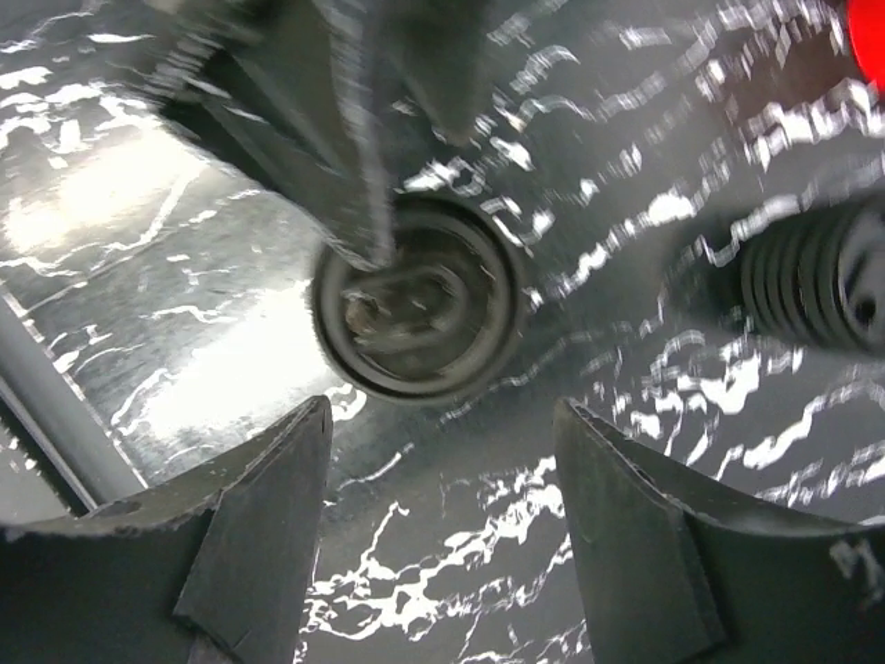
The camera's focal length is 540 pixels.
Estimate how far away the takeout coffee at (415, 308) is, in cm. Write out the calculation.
Actual size ≈ 8.4 cm
Edges: (330, 364), (508, 249)
Apparent size = sqrt((508 - 330)^2 + (364 - 249)^2) = 212 px
Distance = focal length * actual size / apparent size = 540 * 8.4 / 212 = 21.4 cm
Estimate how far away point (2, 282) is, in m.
0.294
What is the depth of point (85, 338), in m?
0.303
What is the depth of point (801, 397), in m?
0.361
